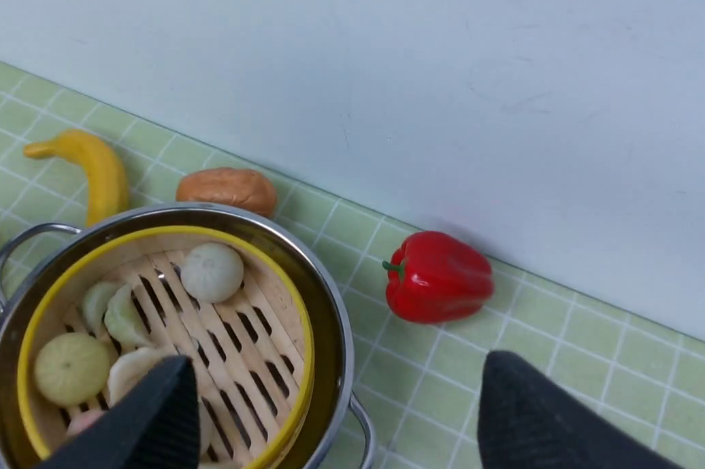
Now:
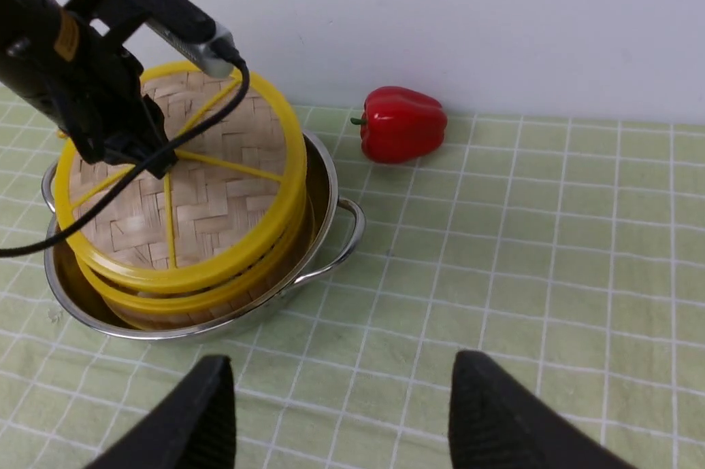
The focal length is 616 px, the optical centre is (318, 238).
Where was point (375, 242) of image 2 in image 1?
[376, 424]
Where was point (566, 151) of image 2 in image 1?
[614, 360]
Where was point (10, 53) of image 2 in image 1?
moved
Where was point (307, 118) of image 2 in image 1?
[329, 216]
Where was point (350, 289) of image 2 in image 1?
out of view
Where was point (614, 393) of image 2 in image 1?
out of view
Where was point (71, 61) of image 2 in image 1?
moved
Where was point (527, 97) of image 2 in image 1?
[588, 279]
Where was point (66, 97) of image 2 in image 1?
moved
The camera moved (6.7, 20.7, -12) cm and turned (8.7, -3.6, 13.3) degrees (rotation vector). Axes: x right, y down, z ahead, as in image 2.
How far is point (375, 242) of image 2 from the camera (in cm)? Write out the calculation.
Same point in image 1: (376, 424)
Lens distortion: small
With the camera's turn undone = (376, 424) rotated by (-8.7, 3.6, -13.3) degrees = (475, 509)
Shift in y = 509 − 242 = 267 px
Pixels from centre = 509 − 238 = 271 px
Depth = (focal length × move down − pixels from centre × move ahead) / shift = (616 × 20.7 − 271 × (-12)) / 267 = (12751.2 − (-3252)) / 267 = 16003.2 / 267 = 59.9 cm
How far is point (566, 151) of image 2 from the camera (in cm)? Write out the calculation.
Same point in image 1: (614, 360)
Lens distortion: small
With the camera's turn undone = (614, 360) rotated by (-8.7, 3.6, -13.3) degrees = (707, 384)
Shift in y = 384 − 151 = 233 px
Pixels from centre = 384 − 238 = 146 px
Depth = (focal length × move down − pixels from centre × move ahead) / shift = (616 × 20.7 − 146 × (-12)) / 233 = (12751.2 − (-1752)) / 233 = 14503.2 / 233 = 62.2 cm
